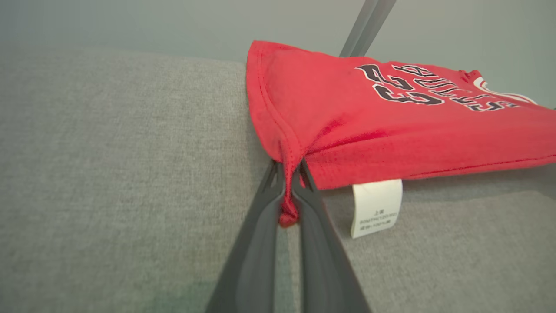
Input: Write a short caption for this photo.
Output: A gripper pinches the corner of a red garment with lettering and numbers on it.
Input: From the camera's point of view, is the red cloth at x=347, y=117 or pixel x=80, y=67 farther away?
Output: Pixel x=80, y=67.
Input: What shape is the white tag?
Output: Roughly rectangular
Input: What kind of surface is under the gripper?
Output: Grey fabric-like surface
